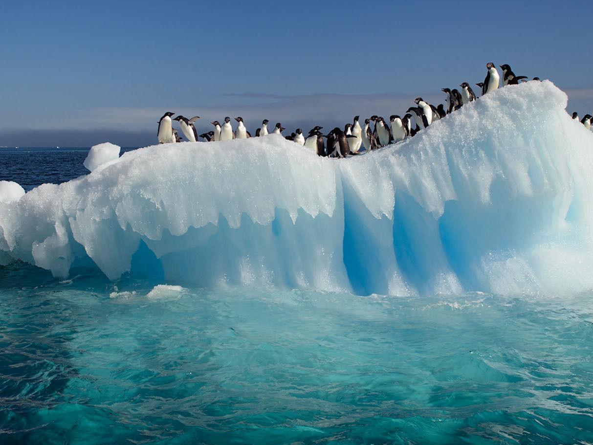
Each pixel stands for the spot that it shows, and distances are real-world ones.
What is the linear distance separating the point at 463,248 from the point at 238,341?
3.91m

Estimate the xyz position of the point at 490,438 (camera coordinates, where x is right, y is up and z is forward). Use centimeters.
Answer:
(160, -179, 468)

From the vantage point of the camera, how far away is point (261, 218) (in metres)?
8.40

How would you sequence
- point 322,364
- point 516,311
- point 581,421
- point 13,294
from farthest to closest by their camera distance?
point 13,294 > point 516,311 > point 322,364 > point 581,421

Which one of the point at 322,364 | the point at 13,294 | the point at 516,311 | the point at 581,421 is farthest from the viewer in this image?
the point at 13,294

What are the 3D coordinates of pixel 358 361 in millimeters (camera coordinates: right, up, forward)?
(689, -1537, 6323)

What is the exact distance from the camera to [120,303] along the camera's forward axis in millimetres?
8654

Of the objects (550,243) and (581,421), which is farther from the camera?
(550,243)

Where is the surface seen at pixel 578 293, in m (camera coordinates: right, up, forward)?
(4.22, -1.06, 8.50)

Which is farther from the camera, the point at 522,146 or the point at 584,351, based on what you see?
the point at 522,146

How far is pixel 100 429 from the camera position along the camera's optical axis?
5072 mm

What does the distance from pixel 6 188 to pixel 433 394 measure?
1114 cm

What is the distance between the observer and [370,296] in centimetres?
864

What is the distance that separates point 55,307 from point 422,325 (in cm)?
535

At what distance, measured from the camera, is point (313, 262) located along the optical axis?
897 cm

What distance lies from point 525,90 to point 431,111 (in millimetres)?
9899

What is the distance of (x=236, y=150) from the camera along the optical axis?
8463 mm

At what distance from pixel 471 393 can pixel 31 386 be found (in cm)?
445

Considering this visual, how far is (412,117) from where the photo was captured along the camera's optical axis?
17923mm

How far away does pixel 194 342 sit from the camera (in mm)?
6990

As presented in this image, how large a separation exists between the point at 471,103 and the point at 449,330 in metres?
3.38

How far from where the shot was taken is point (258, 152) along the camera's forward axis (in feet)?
27.4

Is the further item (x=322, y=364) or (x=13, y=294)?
(x=13, y=294)
